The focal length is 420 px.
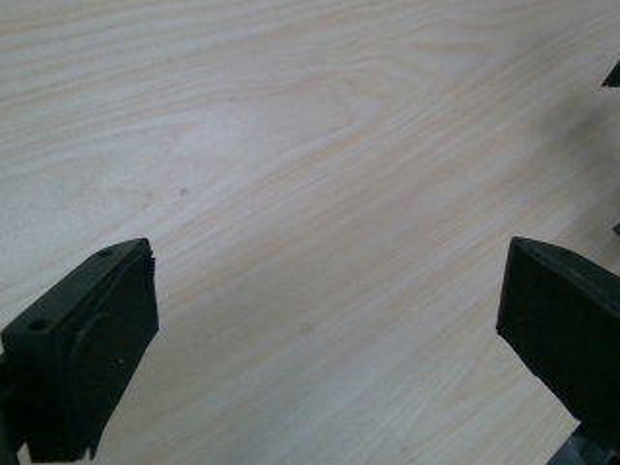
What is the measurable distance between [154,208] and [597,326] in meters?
0.156

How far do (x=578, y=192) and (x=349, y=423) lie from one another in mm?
225

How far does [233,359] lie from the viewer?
0.183m

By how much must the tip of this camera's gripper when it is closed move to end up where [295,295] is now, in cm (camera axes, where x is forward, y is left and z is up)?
(8.5, 1.0, -2.2)

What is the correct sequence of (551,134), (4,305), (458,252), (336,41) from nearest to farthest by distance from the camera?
(4,305) < (336,41) < (458,252) < (551,134)

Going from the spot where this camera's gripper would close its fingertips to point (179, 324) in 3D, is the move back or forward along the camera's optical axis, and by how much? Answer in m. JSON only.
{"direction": "forward", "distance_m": 0.061}

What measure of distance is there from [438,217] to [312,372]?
0.367 ft

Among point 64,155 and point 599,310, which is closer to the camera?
point 599,310

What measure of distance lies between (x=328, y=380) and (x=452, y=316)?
8.3 centimetres

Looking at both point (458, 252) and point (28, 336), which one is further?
point (458, 252)

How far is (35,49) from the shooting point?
0.528 feet

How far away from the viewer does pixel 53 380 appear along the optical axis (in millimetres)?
61

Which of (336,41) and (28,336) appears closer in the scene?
(28,336)

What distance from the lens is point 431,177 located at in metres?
0.243

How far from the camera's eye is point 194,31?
191 mm

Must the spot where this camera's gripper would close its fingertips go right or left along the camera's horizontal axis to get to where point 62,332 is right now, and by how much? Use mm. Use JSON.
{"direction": "left", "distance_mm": 40}

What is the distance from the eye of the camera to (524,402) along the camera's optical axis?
256 mm

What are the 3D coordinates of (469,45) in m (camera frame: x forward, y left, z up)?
(0.268, -0.100, 0.117)

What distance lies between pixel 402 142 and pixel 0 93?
0.619 ft

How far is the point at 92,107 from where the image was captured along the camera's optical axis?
16.8cm

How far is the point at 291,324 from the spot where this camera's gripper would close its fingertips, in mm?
91

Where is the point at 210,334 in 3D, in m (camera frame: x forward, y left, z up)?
(0.180, 0.043, -0.044)

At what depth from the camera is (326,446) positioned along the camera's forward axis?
0.198m

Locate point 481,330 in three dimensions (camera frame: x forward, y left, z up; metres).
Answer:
(0.247, -0.098, -0.056)

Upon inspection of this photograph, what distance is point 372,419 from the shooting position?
0.210 m

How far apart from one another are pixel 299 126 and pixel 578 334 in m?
0.160

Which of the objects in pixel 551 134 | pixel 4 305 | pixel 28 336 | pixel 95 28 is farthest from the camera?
pixel 551 134
